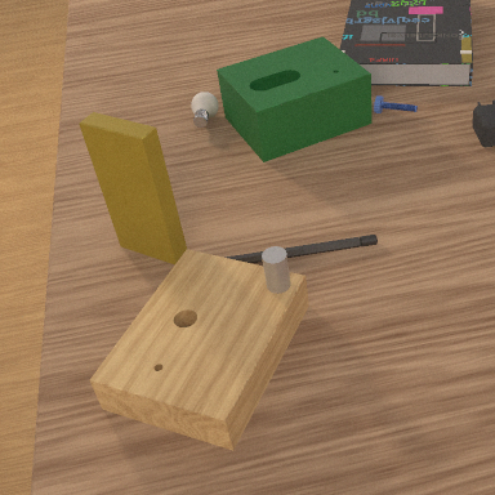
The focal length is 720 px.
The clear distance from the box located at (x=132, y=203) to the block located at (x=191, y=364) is 0.019m.
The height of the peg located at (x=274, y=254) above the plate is 0.025m.
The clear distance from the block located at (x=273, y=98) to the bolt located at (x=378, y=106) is 0.008m.
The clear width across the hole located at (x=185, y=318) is 0.014m.
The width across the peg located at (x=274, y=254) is 0.014m.
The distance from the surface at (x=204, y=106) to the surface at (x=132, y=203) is 0.170m.
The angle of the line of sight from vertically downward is 49°.
